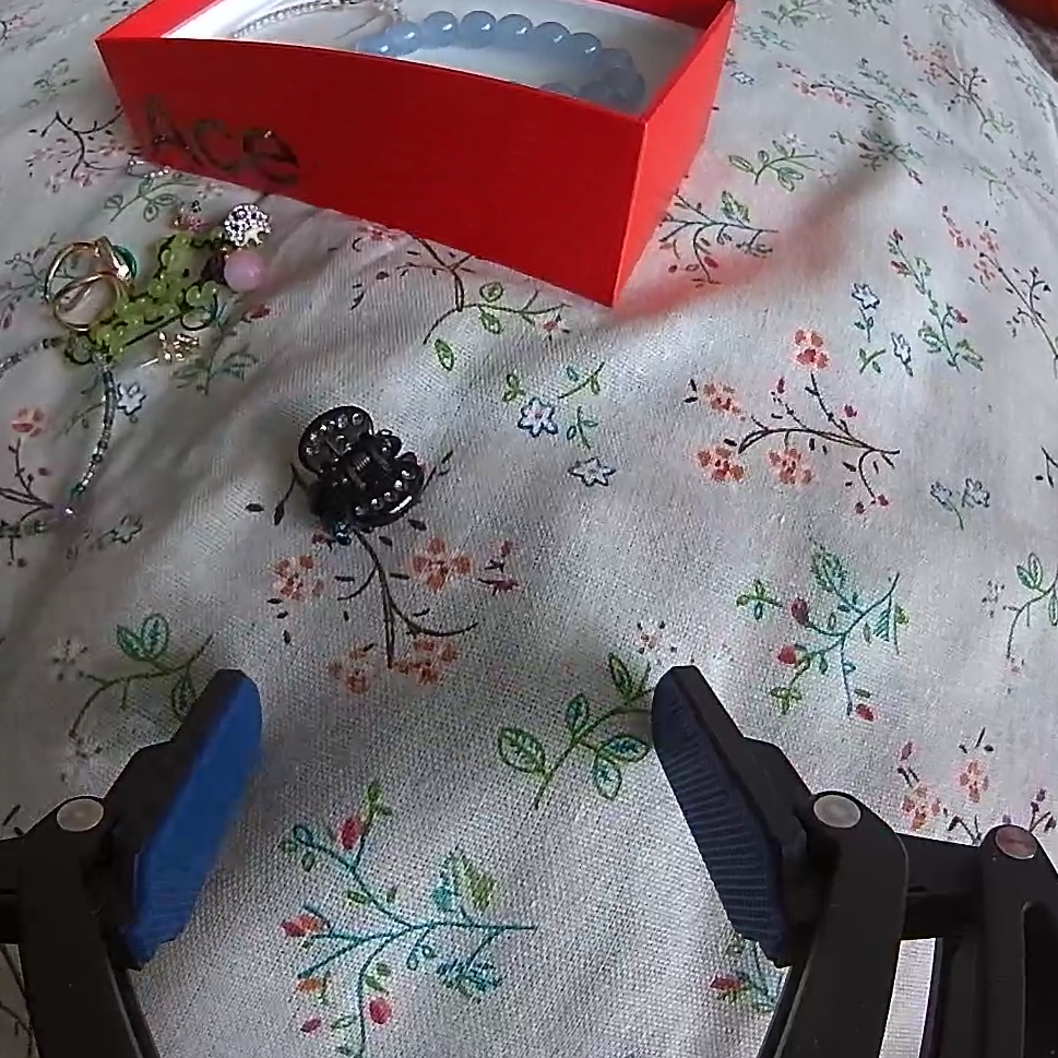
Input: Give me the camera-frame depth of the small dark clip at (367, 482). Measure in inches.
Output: about 5.0 inches
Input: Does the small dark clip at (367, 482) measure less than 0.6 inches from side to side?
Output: no
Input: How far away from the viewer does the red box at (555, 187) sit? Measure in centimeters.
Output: about 13.9 centimeters
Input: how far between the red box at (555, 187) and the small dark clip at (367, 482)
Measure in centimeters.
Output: about 7.8 centimeters
